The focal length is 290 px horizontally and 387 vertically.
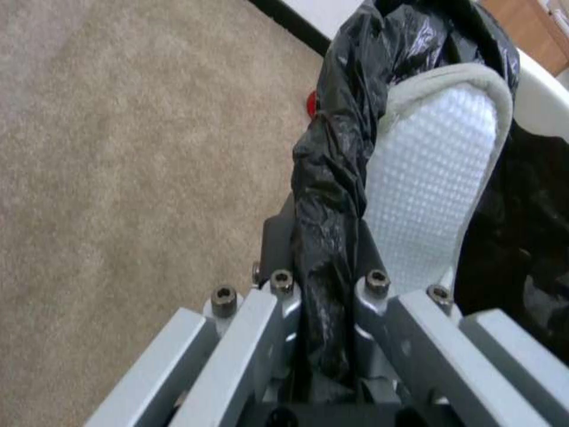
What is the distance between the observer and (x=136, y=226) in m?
0.453

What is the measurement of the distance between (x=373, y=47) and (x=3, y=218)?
47.5cm

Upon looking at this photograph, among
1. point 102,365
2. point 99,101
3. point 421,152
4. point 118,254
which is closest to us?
point 421,152

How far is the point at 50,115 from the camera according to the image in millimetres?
442

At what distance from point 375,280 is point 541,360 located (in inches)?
1.56

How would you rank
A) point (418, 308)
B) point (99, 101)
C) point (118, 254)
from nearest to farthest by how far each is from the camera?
1. point (418, 308)
2. point (118, 254)
3. point (99, 101)

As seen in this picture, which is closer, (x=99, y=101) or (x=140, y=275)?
(x=140, y=275)

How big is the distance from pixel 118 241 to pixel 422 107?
0.442m

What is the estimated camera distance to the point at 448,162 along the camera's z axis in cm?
13.4

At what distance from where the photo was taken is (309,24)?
0.897 meters

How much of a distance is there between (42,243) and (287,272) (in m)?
0.433

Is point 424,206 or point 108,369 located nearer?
point 424,206

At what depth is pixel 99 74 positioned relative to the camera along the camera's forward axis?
20.11 inches

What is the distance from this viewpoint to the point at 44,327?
352 millimetres

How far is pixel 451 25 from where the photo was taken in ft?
0.432

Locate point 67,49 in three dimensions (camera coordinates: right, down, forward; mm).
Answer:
(-375, -213, 496)

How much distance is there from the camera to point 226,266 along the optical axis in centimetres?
51.4

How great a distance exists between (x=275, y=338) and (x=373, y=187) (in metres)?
0.078

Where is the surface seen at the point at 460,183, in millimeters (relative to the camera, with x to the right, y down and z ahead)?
(87, -11, 141)

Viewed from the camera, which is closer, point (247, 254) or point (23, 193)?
point (23, 193)

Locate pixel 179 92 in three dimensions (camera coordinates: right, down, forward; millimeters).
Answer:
(-214, -186, 593)

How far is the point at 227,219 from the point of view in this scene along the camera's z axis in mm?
548

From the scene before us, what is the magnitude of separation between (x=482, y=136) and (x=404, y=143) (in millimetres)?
38
